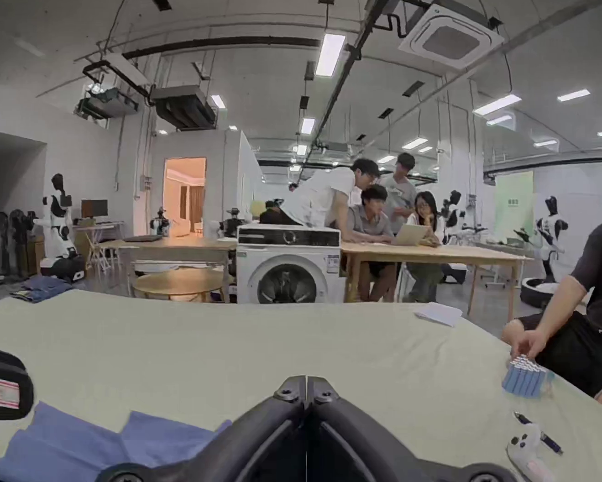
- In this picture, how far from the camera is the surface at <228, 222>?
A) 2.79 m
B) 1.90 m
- A
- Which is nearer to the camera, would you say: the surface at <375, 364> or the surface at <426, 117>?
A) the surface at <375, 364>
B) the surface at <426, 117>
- A
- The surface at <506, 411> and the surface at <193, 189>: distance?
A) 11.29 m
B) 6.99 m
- B
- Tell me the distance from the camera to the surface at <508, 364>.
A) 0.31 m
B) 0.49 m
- B
